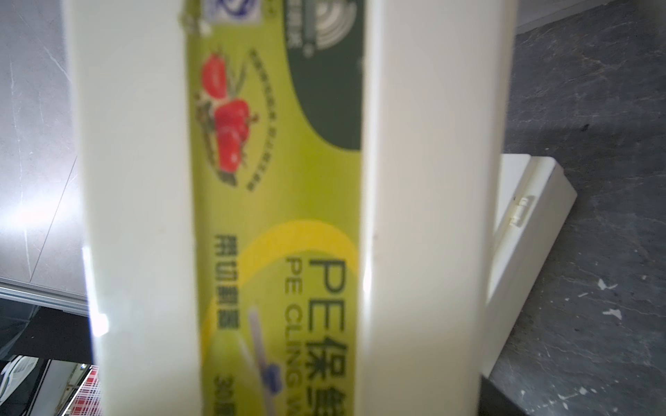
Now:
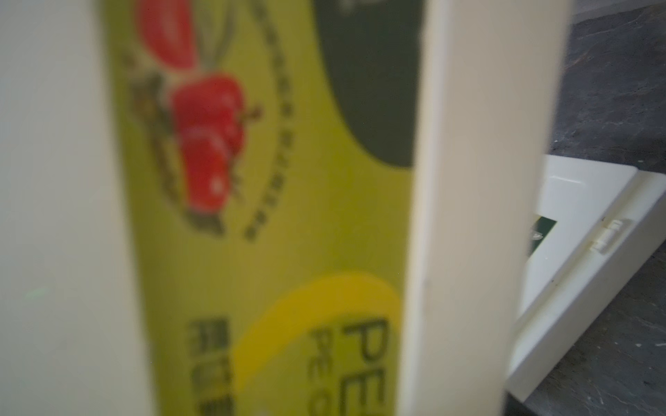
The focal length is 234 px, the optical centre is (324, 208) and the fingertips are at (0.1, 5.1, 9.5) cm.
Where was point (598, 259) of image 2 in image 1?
[517, 231]
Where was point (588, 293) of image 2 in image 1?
[517, 261]
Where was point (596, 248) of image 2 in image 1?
[513, 222]
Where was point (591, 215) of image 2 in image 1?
[507, 197]
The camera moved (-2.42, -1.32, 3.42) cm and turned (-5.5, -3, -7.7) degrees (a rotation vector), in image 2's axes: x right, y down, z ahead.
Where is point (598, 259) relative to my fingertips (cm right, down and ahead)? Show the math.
Match in image 1: (517, 231)
Lens distortion: small
Without the rotation = (517, 231) rotated by (5.5, 3, 7.7) degrees = (533, 236)
Shift in x = 533 − 598 = -65 px
Pixels from centre = 533 − 324 = 209 px
Depth = (focal length × move right − pixels from centre × move ahead) / shift = (234 × (-2.42) − 209 × 3.42) / (-65) = (-566.28 − 714.78) / (-65) = -1281.06 / (-65) = 19.7 cm
Right of the camera ≈ 23.2 cm
Down from the camera ≈ 4.0 cm
From the fingertips = (right, down, depth) − fingertips = (23.2, 4.0, 19.7) − (0.1, 5.1, 9.5) = (23.1, -1.1, 10.2) cm
Between the fingers? no
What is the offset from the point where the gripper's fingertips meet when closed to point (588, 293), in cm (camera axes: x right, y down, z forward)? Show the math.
Match in image 1: (517, 261)
Lens distortion: small
Without the rotation = (517, 261) rotated by (5.5, 3, 7.7) degrees = (526, 266)
Shift in x = 526 − 588 = -62 px
Pixels from centre = 526 − 324 = 202 px
Depth = (focal length × move right − pixels from centre × move ahead) / shift = (234 × (-2.42) − 202 × 3.42) / (-62) = (-566.28 − 690.84) / (-62) = -1257.12 / (-62) = 20.3 cm
Right of the camera ≈ 23.1 cm
Down from the camera ≈ 7.0 cm
From the fingertips = (right, down, depth) − fingertips = (23.1, 7.0, 20.3) − (0.1, 5.1, 9.5) = (23.0, 1.9, 10.8) cm
Between the fingers? no
